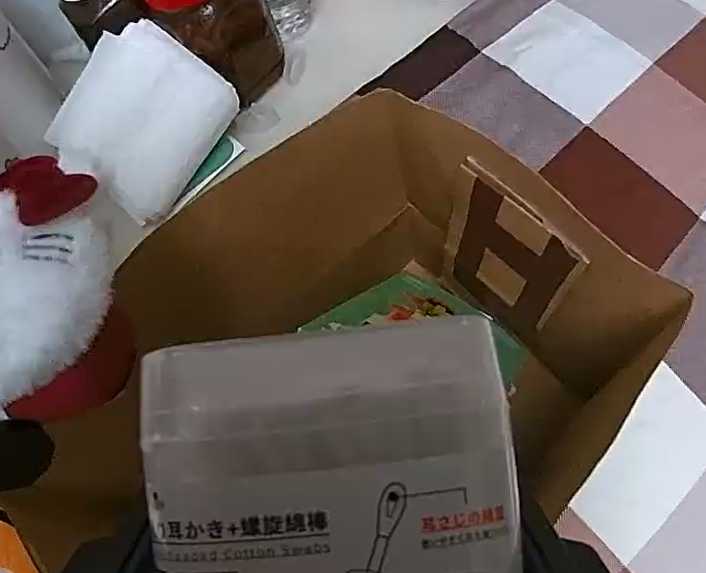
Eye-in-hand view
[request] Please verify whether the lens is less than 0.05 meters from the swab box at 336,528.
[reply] no
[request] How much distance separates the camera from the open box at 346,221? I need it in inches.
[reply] approx. 9.8 inches
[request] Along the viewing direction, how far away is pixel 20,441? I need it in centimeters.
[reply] approx. 11.6 centimeters
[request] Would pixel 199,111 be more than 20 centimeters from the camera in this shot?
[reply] yes
